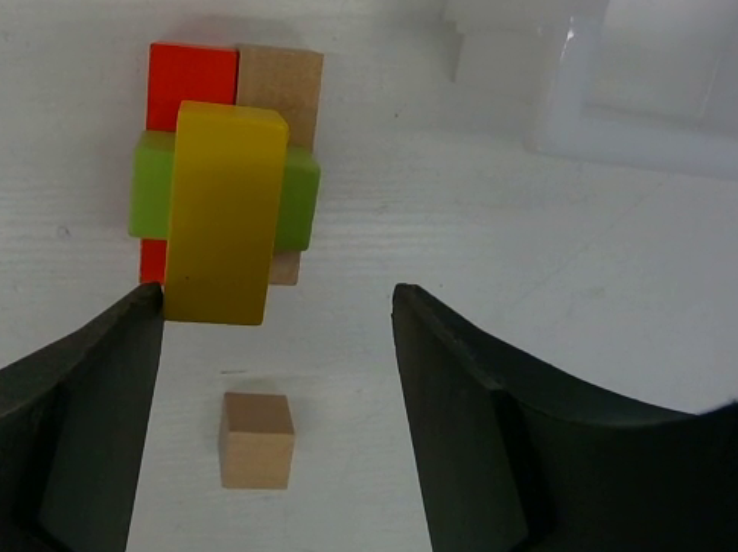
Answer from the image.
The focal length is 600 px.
Prompt: Pick the farther one: the brown block at (282, 90) or the yellow bar.
Response: The brown block

Prompt: Teleop here, how wide is the small cube so I can set the jaws?
Response: Approximately 2.7 centimeters

Prompt: How far is the green block at (302, 204) from me, looking through this camera?
Response: Approximately 16.6 centimeters

Prompt: Say the depth of the red block at (190, 84).
Response: Approximately 17.3 centimeters

